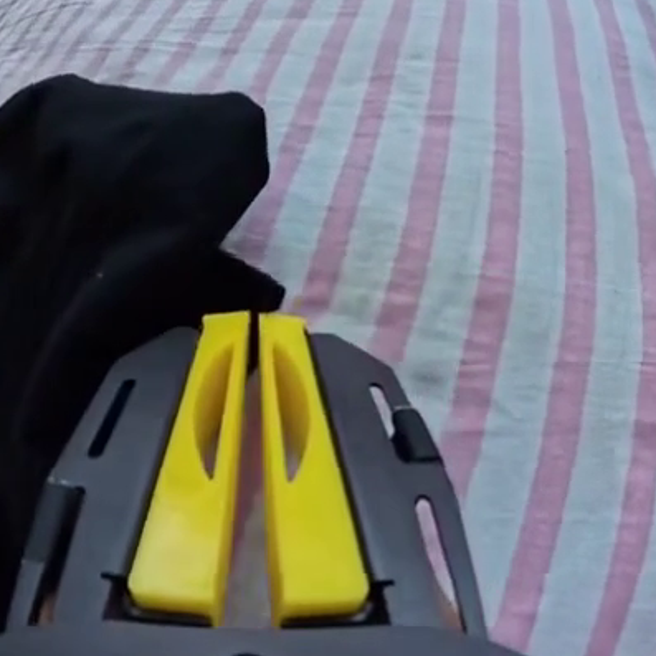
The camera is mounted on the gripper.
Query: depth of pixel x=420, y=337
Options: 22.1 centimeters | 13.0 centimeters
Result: 22.1 centimeters
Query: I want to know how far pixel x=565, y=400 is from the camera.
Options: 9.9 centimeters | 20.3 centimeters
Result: 20.3 centimeters
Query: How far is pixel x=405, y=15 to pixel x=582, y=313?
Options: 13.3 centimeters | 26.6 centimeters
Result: 26.6 centimeters
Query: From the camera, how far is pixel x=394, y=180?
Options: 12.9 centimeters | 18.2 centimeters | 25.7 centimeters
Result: 25.7 centimeters
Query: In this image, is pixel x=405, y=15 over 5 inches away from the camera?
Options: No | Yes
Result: Yes
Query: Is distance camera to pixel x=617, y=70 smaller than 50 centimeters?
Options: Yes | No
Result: Yes
